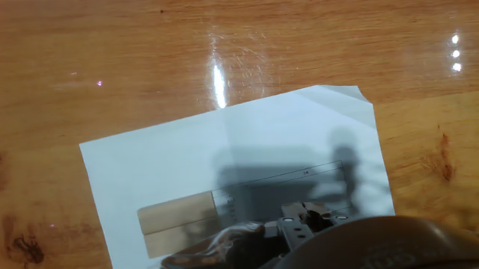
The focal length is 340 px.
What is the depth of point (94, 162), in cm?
34.7
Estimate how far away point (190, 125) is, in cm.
35.0
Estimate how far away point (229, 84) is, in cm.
35.2
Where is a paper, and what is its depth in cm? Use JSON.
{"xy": [288, 144], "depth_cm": 35.6}
